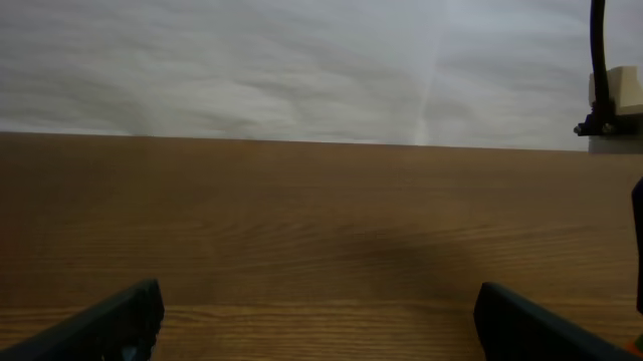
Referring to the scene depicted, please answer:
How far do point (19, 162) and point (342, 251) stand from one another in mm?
500

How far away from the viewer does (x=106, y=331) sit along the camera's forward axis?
76 millimetres

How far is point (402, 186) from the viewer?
51.6cm

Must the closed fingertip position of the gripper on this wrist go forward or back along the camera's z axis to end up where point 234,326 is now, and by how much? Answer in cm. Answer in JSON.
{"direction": "forward", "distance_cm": 18.3}

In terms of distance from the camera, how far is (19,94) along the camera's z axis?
0.55m

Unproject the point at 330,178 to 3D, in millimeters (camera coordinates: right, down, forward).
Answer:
(23, -4, 514)

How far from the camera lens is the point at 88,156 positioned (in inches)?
20.28

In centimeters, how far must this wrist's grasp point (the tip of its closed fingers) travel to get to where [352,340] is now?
20.9

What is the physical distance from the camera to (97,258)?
0.34 meters

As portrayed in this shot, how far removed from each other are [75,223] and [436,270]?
1.377 feet

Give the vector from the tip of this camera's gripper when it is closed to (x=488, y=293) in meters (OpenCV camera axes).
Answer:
(0.047, -0.005, -0.009)

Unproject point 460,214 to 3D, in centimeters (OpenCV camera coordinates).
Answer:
(20.4, 4.6, 45.7)

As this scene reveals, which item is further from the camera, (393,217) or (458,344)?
(393,217)

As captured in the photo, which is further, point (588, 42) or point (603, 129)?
point (588, 42)

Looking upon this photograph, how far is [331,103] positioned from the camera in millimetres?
607

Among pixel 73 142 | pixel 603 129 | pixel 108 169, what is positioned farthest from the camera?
pixel 73 142

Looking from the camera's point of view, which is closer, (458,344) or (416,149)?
(458,344)

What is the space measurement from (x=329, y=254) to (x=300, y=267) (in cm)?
3.8

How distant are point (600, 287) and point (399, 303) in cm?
23.4

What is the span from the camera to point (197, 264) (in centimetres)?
34.0

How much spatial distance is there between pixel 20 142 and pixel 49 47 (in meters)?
0.17

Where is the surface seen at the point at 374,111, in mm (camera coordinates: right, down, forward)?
(112, -133, 621)

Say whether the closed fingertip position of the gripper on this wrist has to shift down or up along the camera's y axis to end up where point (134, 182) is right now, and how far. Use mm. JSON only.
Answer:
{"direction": "up", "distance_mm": 35}

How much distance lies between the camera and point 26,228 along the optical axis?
366 millimetres

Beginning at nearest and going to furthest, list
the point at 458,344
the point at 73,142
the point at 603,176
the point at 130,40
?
the point at 458,344
the point at 130,40
the point at 73,142
the point at 603,176

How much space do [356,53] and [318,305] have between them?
0.43 metres

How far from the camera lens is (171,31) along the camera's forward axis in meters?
0.52
